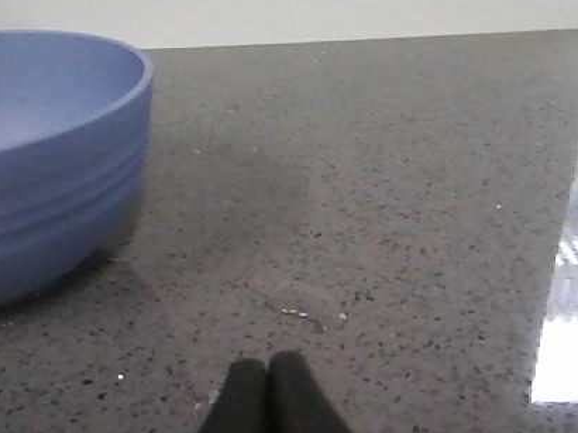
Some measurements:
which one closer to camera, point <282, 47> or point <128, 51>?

Point <128, 51>

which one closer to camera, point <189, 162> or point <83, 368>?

Point <83, 368>

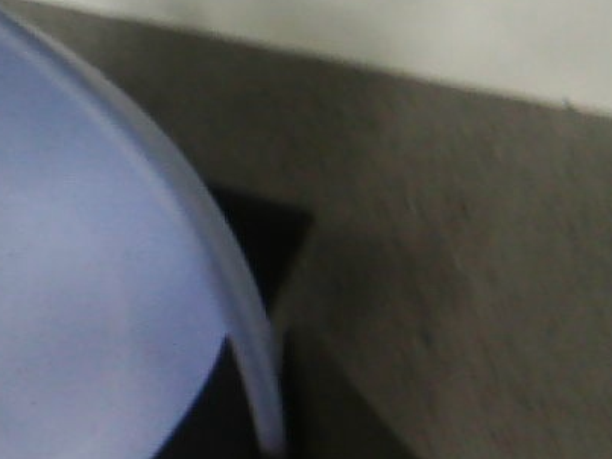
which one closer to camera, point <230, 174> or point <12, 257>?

Point <12, 257>

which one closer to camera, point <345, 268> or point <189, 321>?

Point <189, 321>

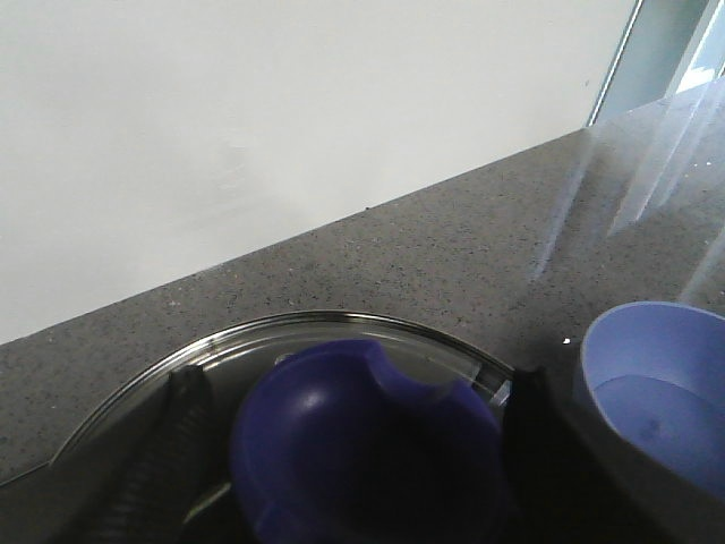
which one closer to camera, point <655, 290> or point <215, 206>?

Point <215, 206>

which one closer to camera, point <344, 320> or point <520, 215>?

Point <344, 320>

